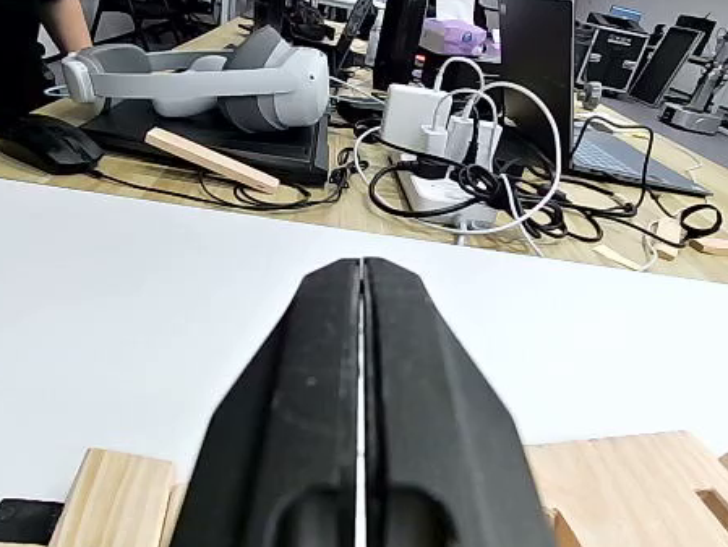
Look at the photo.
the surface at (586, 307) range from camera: 424 mm
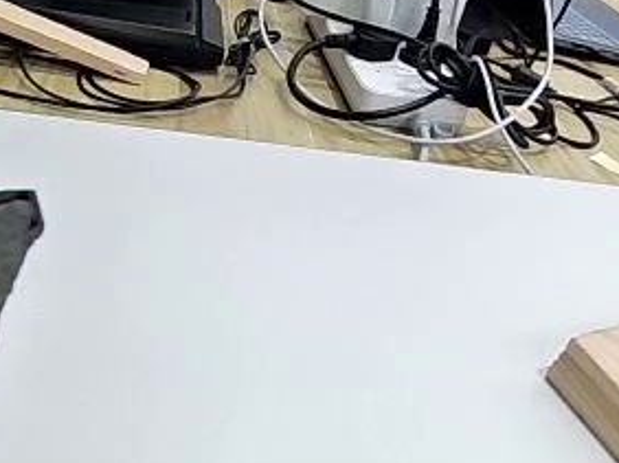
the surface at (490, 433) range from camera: 270 mm
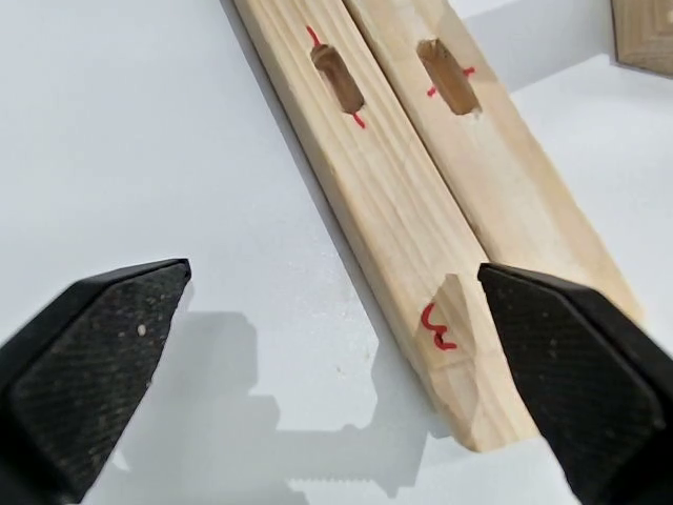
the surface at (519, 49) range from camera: 163 mm
